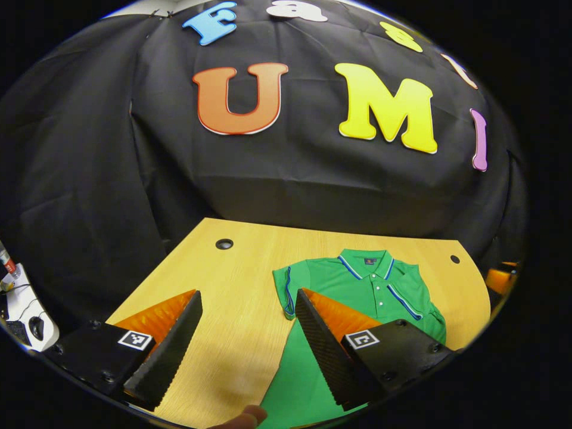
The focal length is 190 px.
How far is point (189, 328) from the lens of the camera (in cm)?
9.6

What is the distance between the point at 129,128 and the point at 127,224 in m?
0.40

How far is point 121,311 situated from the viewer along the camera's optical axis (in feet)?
0.77

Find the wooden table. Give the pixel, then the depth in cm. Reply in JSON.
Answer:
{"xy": [230, 334], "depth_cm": 26.7}

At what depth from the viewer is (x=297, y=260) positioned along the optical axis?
1.631ft

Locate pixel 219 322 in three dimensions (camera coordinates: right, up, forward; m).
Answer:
(-0.115, -0.231, 0.290)

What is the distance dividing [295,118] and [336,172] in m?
0.21

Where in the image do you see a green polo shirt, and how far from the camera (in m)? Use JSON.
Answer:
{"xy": [379, 286], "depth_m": 0.400}

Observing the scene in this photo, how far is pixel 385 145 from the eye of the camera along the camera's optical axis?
1.590ft

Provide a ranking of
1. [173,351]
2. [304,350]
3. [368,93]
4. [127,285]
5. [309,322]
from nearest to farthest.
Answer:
[173,351]
[309,322]
[304,350]
[368,93]
[127,285]

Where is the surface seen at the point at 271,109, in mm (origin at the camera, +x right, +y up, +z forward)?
(-28, 347, 481)

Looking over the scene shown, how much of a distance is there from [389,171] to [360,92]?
0.28 m

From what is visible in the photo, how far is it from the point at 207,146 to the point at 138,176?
0.931 ft

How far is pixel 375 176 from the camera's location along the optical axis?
1.731ft

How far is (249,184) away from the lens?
0.58m

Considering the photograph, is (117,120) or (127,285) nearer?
(117,120)

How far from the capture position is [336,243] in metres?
0.58

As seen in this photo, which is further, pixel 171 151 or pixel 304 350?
pixel 171 151

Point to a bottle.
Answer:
(8, 261)

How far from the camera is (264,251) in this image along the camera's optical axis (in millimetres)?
521
